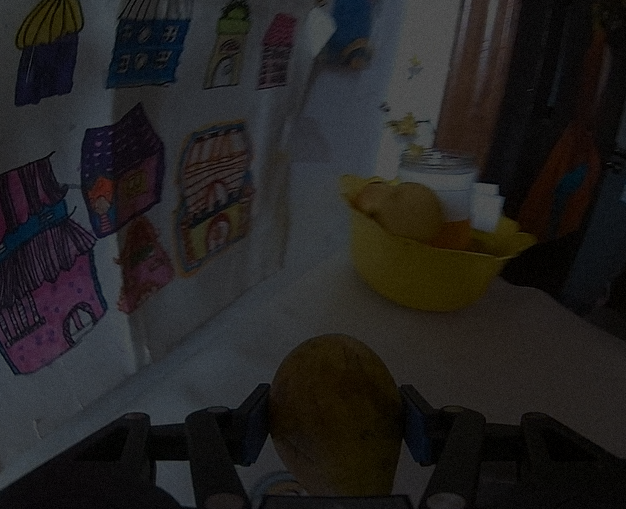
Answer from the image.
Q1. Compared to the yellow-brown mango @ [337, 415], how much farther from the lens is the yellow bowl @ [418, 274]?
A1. Something like 239 millimetres.

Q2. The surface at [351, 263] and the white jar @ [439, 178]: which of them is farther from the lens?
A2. I'd go with the surface at [351, 263].

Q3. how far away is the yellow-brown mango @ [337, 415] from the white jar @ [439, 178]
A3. I'd say 278 millimetres.

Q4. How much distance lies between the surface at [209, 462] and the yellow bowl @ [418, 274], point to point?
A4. My estimate is 303 millimetres.

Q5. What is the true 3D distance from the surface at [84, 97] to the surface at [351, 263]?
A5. Roughly 358 millimetres.

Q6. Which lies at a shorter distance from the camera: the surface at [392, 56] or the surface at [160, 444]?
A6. The surface at [160, 444].

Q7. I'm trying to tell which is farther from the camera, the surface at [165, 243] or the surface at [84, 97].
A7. The farther one is the surface at [165, 243].

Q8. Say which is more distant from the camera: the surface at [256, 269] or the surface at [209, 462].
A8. Probably the surface at [256, 269].

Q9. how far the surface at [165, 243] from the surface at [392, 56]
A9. Roughly 355 millimetres in a straight line.

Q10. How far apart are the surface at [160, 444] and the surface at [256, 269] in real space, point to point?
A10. My estimate is 263 millimetres.

